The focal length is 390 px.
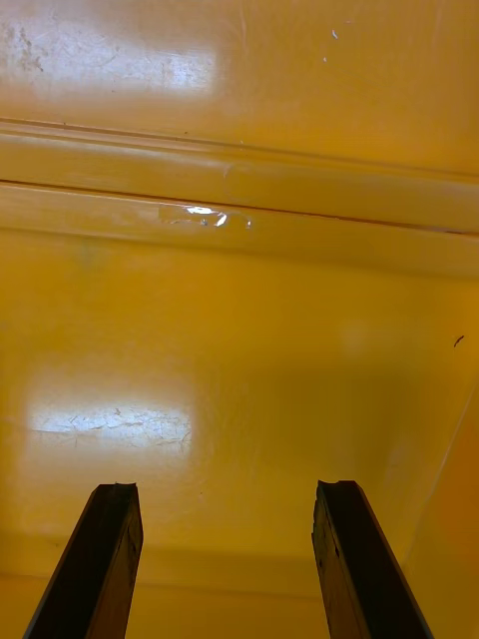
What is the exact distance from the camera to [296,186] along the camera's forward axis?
186 mm

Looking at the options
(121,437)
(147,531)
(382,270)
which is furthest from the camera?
(147,531)

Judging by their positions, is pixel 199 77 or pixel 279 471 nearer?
pixel 199 77

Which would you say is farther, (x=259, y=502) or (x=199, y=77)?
(x=259, y=502)

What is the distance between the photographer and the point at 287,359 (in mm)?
221

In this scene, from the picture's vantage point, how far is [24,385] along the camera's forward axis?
22.9 cm

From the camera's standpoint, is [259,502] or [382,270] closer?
[382,270]

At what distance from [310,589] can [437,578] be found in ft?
0.292

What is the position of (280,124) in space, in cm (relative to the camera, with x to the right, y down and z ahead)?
(2.3, -8.5, 17.9)

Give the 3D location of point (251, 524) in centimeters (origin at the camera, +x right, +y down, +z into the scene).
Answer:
(1.5, 14.6, 26.4)

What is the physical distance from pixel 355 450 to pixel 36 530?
224 millimetres

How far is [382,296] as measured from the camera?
20.7cm

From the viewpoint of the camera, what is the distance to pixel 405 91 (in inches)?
6.85

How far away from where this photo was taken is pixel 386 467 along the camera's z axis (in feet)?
0.809

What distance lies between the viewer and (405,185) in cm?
18.6

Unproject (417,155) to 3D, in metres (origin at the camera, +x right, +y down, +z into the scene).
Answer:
(0.088, -0.073, 0.183)

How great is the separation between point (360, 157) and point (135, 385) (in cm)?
17.0

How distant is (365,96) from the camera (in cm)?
17.5

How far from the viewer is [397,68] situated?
0.561 ft

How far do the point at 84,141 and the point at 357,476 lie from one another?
0.247 m

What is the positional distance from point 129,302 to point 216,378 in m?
0.065

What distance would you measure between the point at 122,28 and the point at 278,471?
9.87 inches

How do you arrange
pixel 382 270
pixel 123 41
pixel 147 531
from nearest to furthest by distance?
pixel 123 41, pixel 382 270, pixel 147 531
